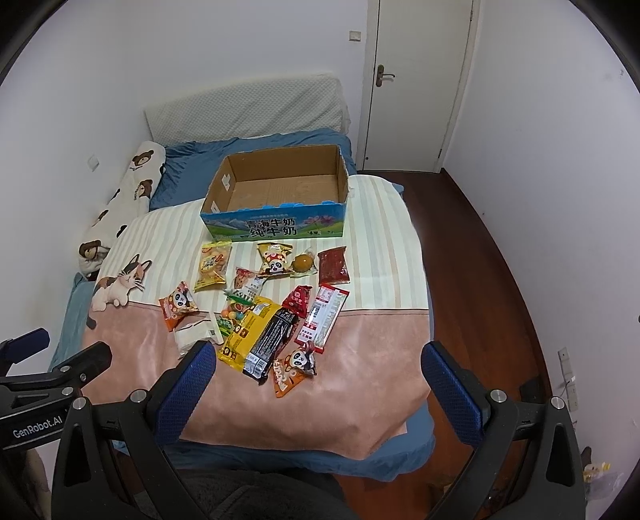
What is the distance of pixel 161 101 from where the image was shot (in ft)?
4.146

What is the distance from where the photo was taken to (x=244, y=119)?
4.989 ft

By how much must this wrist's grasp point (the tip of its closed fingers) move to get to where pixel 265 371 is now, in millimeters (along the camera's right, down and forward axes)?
(-99, 146, 290)

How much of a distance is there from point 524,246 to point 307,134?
1.745m

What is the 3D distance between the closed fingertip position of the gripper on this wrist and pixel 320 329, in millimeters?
342

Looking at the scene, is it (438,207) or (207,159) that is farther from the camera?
(438,207)

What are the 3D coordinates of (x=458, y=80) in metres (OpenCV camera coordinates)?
(1.163, -1.584, 1.333)

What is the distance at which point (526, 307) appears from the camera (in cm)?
130.6

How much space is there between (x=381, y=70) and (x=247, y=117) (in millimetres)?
1072

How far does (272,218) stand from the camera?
52.3cm

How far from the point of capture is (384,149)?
6.409 ft

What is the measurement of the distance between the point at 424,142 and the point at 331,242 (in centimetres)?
196.7

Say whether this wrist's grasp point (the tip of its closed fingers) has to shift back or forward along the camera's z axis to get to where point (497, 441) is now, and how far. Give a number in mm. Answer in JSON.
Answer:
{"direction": "back", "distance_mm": 83}

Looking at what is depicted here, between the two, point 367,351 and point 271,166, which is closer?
point 367,351

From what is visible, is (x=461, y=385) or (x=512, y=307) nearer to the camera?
(x=461, y=385)

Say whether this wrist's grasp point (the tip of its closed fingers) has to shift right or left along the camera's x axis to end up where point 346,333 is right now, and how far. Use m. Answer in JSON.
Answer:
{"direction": "right", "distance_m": 0.052}

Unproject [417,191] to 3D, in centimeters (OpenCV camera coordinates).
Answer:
(86.2, -70.4, 196.7)

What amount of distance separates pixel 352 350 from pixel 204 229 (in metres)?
0.481

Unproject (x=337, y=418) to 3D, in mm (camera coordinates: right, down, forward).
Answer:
(33, 264, 388)

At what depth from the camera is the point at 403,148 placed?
1.946m

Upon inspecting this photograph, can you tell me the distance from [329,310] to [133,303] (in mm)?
477

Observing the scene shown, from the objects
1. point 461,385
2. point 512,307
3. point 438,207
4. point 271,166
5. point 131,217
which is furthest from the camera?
point 438,207

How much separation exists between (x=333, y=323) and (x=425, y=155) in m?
2.188

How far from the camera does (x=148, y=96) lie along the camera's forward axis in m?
1.186

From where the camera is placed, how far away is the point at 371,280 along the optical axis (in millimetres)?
515

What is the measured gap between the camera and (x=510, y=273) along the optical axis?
147.5 cm

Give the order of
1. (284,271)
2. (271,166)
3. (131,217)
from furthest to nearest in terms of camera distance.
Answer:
1. (131,217)
2. (271,166)
3. (284,271)
